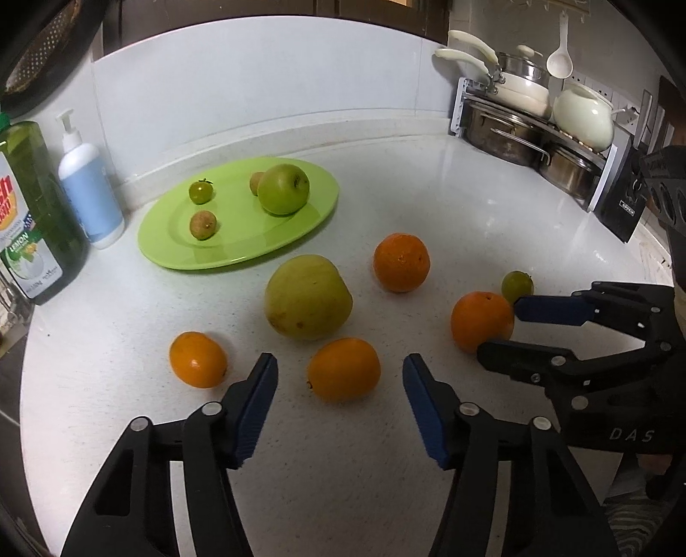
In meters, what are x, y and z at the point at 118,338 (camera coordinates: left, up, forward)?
(0.177, -0.038, 0.153)

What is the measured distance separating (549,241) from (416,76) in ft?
1.45

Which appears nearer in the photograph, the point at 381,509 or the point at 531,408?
the point at 381,509

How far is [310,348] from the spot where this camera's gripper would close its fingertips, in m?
0.03

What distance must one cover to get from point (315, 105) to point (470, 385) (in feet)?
1.49

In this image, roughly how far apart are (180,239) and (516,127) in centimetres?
65.4

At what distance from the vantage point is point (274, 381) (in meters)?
0.11

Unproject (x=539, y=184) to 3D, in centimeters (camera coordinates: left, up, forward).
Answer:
(-42.2, 22.6, 40.4)

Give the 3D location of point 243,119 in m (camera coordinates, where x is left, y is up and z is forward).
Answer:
(0.147, 0.262, 0.320)

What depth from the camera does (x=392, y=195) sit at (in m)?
0.29

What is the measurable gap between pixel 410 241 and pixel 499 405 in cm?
12.4

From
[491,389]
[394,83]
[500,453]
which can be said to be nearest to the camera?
[500,453]

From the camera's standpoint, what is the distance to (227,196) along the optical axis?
0.28m

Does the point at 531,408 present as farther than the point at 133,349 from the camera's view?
No

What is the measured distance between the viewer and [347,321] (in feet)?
0.57

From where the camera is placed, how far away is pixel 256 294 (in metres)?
0.19

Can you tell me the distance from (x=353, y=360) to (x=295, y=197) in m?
0.16

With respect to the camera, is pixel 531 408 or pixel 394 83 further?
pixel 394 83

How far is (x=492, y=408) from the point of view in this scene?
130 millimetres

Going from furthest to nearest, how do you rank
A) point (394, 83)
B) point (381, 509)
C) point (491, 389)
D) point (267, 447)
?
point (394, 83)
point (491, 389)
point (267, 447)
point (381, 509)

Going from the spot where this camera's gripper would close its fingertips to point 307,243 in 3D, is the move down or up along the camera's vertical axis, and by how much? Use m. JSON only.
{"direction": "up", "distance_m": 0.076}

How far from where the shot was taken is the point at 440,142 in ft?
1.61

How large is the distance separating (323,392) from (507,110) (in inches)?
25.38

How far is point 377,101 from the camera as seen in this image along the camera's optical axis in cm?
42.0

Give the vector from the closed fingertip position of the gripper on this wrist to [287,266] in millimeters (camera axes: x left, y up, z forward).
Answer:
(29, 48, 13)

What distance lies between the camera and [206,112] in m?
0.28

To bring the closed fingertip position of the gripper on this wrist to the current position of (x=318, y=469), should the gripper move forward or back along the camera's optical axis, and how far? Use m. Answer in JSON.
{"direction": "back", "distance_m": 0.020}
